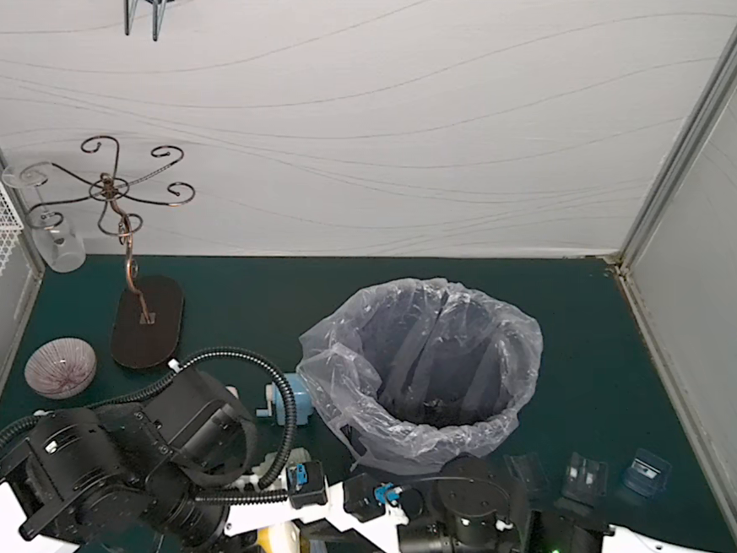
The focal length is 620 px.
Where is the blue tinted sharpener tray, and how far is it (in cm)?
(647, 468), 94.9 cm
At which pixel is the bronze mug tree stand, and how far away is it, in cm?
(149, 311), 111.3 cm
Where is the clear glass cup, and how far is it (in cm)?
(53, 238), 98.7 cm
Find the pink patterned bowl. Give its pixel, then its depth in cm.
(58, 367), 104.7 cm
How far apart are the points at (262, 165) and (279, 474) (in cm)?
72.1
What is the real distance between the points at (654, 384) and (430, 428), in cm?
60.3
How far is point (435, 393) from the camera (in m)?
0.904
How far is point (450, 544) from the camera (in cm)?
57.1
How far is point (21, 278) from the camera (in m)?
1.226
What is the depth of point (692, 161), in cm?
106.4
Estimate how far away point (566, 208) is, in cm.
117.4
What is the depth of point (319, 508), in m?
0.522
